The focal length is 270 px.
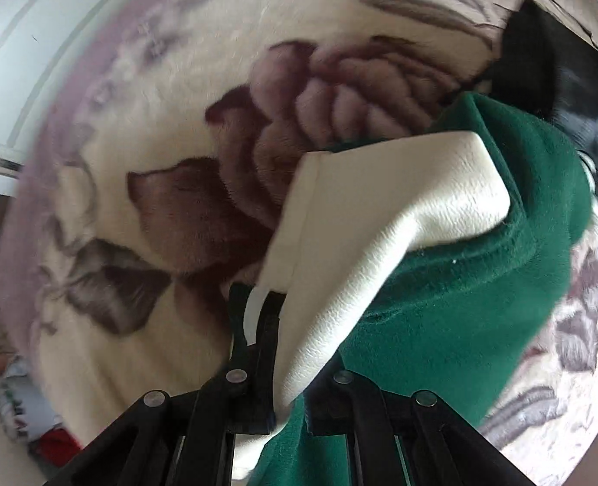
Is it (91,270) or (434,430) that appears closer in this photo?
(434,430)

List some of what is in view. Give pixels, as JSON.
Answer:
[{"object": "blanket", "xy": [186, 143]}, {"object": "cream sleeve", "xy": [377, 221]}]

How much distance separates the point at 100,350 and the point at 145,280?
0.396 feet

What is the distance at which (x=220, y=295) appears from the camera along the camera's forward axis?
8.25 inches

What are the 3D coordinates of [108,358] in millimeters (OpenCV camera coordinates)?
(-213, 128, 221)

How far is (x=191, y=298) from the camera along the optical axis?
0.698 ft

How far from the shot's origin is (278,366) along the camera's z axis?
0.082 metres

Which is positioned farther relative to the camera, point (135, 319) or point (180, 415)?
point (135, 319)

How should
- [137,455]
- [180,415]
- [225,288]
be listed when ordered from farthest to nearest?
[225,288]
[180,415]
[137,455]

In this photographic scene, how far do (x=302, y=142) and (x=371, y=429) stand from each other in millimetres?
203

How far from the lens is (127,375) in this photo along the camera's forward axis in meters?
0.215

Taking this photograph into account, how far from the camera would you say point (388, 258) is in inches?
2.89

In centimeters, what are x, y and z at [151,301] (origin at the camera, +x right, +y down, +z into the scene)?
(-13.7, 5.3, 21.7)

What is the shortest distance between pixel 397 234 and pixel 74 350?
37.9 cm

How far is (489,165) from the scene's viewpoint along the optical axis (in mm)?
67

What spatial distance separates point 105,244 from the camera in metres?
0.231

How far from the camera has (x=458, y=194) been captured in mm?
67

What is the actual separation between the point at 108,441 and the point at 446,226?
0.114 meters
